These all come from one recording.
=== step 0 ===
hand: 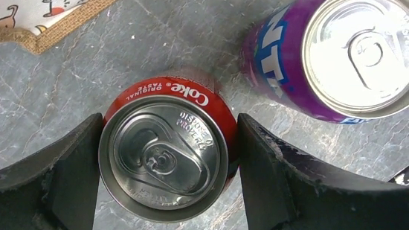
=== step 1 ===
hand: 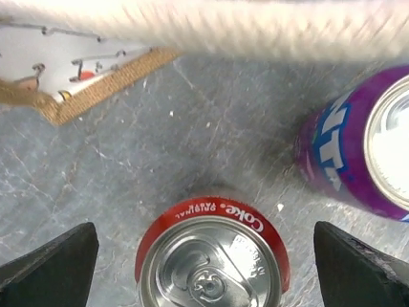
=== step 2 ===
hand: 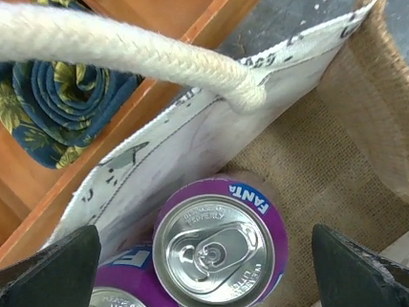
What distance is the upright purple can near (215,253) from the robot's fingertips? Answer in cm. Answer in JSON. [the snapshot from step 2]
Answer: {"result_cm": 1.9}
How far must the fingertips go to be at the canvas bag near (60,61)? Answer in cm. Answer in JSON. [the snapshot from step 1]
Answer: {"result_cm": 13.1}
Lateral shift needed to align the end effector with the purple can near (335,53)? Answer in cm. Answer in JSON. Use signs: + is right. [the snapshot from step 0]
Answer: {"right_cm": 6.6}
